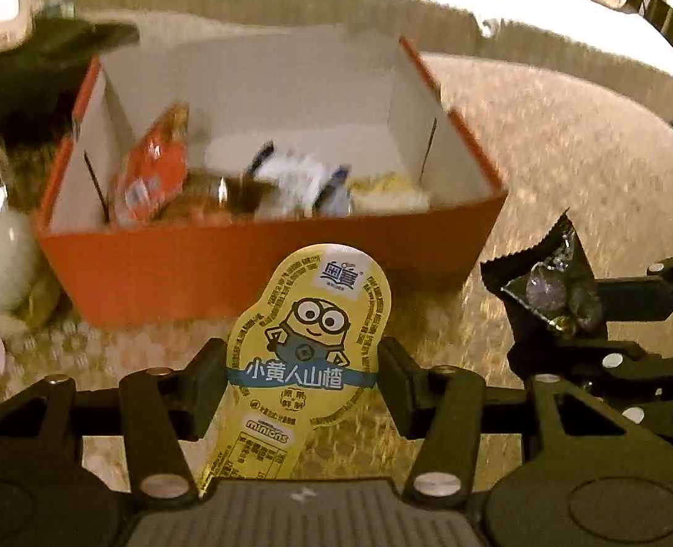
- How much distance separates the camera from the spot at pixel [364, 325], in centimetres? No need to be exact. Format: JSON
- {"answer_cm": 16}
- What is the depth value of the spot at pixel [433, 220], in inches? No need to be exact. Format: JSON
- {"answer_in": 10}
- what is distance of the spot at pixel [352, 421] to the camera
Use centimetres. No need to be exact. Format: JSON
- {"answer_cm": 28}
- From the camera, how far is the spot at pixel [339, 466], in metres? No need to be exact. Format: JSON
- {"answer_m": 0.26}
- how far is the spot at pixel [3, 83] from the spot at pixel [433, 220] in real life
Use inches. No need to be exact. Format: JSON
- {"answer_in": 16}
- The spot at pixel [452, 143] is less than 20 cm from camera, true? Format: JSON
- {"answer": false}
